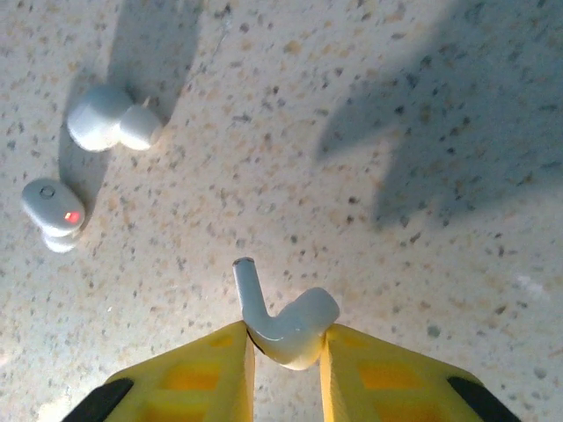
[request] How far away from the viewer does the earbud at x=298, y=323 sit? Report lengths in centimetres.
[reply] Around 8.5 centimetres.
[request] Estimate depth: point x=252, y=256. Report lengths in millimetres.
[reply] Around 109 millimetres.
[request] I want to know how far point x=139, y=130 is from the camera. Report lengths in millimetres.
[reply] Around 98 millimetres.
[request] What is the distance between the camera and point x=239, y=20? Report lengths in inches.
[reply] Around 3.5 inches.
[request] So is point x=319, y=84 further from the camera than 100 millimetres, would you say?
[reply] No.
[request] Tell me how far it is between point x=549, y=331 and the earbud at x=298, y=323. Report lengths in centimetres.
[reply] Around 6.4 centimetres.
